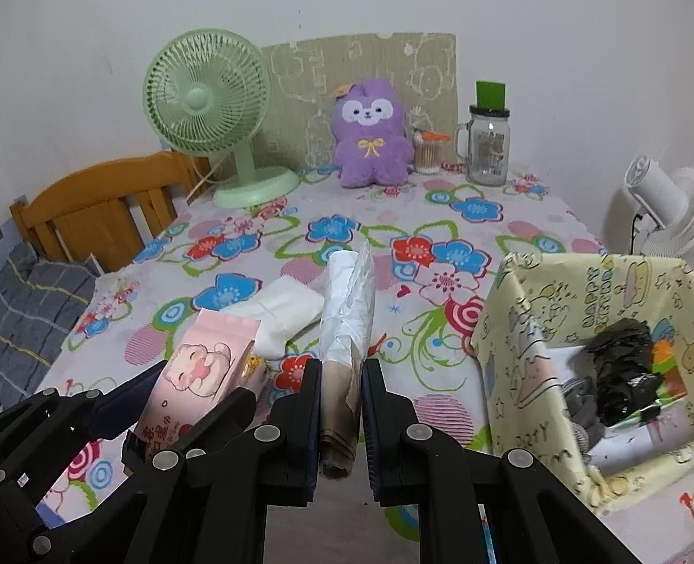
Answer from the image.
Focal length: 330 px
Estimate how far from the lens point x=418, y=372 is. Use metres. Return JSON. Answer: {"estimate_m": 0.246}
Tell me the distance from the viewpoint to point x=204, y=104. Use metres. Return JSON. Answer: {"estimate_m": 0.397}
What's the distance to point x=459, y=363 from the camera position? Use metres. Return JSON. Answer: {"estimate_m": 0.248}
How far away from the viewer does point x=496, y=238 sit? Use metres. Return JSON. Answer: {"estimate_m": 0.390}
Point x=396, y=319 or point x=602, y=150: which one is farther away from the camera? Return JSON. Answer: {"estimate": "point x=602, y=150"}
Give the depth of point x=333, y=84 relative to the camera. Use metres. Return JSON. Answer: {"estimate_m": 0.572}
